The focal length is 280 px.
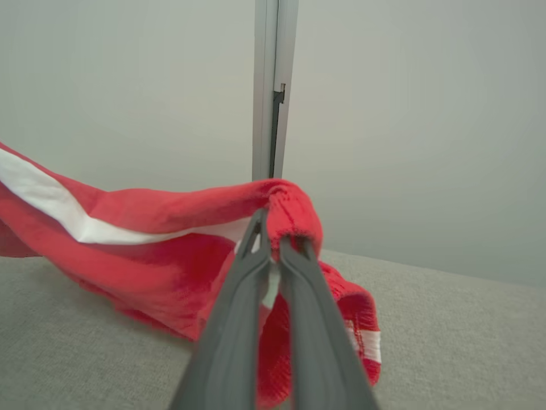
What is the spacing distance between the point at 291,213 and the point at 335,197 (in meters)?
0.491

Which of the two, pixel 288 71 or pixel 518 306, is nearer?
pixel 518 306

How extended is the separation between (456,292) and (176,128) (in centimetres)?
55.0

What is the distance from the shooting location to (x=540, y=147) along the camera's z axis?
16.50 inches

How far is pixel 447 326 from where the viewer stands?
0.254 meters

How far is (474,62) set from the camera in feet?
1.294

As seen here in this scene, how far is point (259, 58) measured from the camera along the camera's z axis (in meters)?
0.479

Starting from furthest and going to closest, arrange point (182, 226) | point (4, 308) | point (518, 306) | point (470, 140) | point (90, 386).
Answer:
point (470, 140) > point (518, 306) > point (4, 308) > point (90, 386) > point (182, 226)

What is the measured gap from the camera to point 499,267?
53.3cm

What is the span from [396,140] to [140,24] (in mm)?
503

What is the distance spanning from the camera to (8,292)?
0.246 metres

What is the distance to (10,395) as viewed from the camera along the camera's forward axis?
0.173m

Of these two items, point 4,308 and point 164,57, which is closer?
point 4,308

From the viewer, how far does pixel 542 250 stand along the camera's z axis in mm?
493

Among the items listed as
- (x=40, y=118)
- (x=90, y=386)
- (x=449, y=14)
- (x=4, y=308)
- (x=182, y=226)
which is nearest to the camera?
(x=182, y=226)

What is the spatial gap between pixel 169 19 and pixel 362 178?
44.9 cm

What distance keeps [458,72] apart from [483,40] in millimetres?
49

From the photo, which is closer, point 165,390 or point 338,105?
point 165,390

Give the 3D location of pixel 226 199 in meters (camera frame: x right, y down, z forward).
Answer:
(-0.019, -0.002, 0.113)

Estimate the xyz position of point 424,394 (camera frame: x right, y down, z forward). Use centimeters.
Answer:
(11.0, 13.7, 19.5)

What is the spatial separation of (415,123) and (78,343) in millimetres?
518

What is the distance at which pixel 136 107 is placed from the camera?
1.888ft

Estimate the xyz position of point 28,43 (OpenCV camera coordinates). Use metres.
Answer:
(-0.517, -0.340, 0.564)
